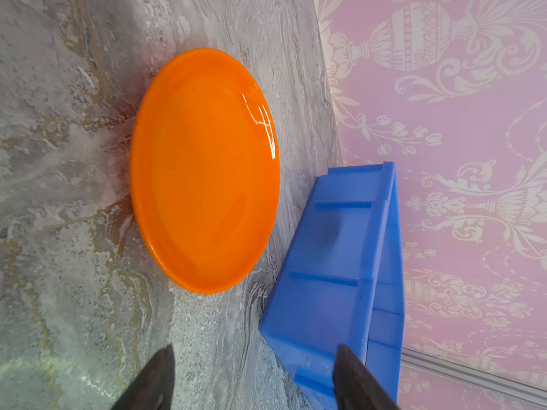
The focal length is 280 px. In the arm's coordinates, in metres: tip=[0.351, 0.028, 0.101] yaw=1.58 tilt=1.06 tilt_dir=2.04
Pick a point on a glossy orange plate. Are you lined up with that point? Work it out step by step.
Glossy orange plate: at (205, 160)
Spot straight below the gripper: (97, 302)
Gap right in the image ≈ 0.071 m
Gap up in the image ≈ 0.069 m
Image right, in the arm's axes = (cos(yaw), sin(yaw)) = (cos(1.58), sin(1.58)) = (-0.009, 1.000)
Image up, in the arm's axes = (-sin(yaw), cos(yaw)) = (-1.000, -0.009)
Move = gap right * image right + gap up * image up = 0.071 * (-0.009, 1.000) + 0.069 * (-1.000, -0.009) = (-0.070, 0.070) m
New position = tip + move = (0.351, 0.028) + (-0.070, 0.070) = (0.281, 0.098) m
Distance to move = sqrt((-0.070)^2 + 0.070^2) = 0.099 m
Lined up (within 0.02 m)? 0.099 >= 0.02, so no
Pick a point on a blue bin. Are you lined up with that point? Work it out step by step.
Blue bin: at (337, 295)
Spot straight below the gripper: (97, 302)
Gap right in the image ≈ 0.175 m
Gap up in the image ≈ -0.041 m (measured in the arm's xy plane; from this camera angle, the point appears above the landing spot)
Image right, in the arm's axes = (cos(yaw), sin(yaw)) = (cos(1.58), sin(1.58)) = (-0.009, 1.000)
Image up, in the arm's axes = (-sin(yaw), cos(yaw)) = (-1.000, -0.009)
Move = gap right * image right + gap up * image up = 0.175 * (-0.009, 1.000) + (-0.041) * (-1.000, -0.009) = (0.039, 0.175) m
New position = tip + move = (0.351, 0.028) + (0.039, 0.175) = (0.390, 0.203) m
Distance to move = sqrt(0.039^2 + 0.175^2) = 0.179 m
Lined up (within 0.02 m)? 0.179 >= 0.02, so no
